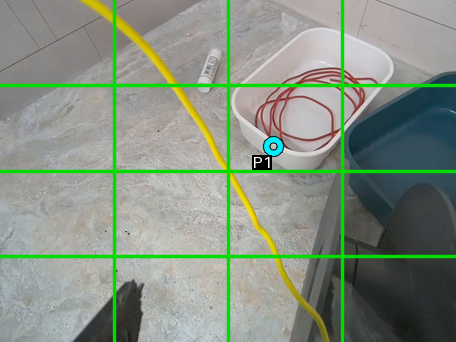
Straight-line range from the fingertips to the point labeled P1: 286 millimetres.
